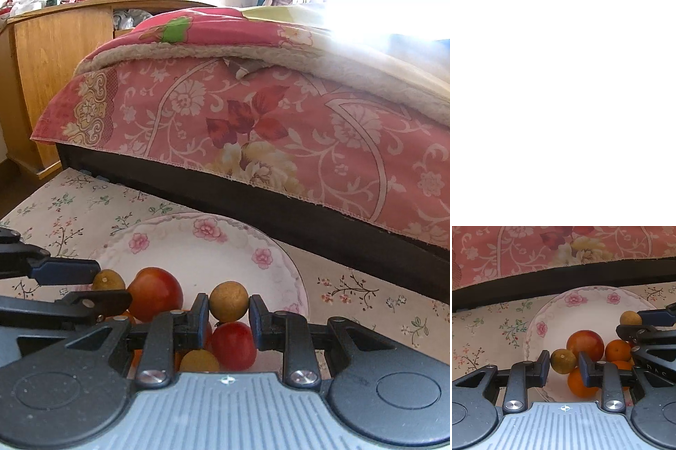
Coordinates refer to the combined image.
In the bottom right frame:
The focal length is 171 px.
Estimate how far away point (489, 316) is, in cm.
26.5
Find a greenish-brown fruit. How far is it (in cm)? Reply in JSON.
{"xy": [563, 361], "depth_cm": 14.3}
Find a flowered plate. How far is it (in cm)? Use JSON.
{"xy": [588, 307], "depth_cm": 24.4}
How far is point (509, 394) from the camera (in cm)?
7.0
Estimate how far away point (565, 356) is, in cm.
14.4
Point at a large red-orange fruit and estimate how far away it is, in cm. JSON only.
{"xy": [585, 345], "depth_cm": 17.4}
